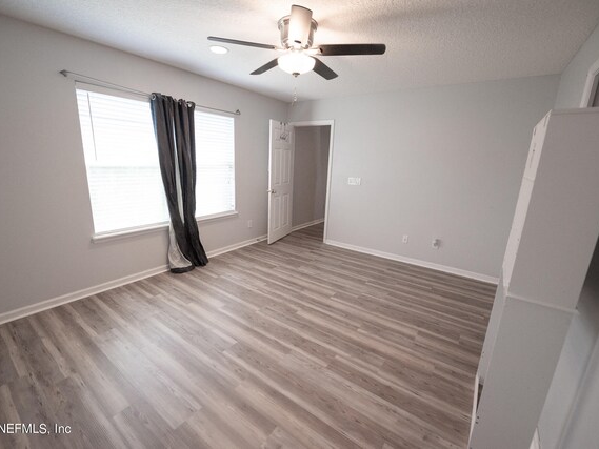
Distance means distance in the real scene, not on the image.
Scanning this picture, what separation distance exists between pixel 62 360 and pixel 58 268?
3.34 ft

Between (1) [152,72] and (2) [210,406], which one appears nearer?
(2) [210,406]

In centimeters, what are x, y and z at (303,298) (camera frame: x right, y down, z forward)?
(4, 78, 274)

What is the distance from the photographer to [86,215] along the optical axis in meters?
2.47

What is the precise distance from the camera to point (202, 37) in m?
2.16

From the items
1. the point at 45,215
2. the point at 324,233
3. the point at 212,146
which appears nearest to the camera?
the point at 45,215

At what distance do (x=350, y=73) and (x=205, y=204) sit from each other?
248 centimetres

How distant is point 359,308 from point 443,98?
2846 mm

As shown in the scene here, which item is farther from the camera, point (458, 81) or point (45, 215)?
point (458, 81)

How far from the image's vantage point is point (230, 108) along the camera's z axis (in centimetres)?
363

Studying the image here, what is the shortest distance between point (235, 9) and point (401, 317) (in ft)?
9.34

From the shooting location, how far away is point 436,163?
3.52 meters

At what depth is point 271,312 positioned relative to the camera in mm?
2449

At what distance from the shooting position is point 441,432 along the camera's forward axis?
1438 millimetres

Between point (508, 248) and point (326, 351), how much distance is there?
1.37 metres

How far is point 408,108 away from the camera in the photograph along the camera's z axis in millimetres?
3588

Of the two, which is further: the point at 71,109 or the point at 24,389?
the point at 71,109

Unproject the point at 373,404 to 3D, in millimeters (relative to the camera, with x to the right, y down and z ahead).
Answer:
(441, 1086, 1574)

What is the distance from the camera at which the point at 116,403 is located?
147 cm

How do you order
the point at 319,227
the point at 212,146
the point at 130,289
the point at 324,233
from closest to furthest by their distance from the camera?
the point at 130,289 < the point at 212,146 < the point at 324,233 < the point at 319,227

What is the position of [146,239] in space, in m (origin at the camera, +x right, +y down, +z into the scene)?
(-1.81, 0.18, 3.00)

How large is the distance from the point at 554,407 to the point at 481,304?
169 centimetres

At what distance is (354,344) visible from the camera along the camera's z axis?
2087mm
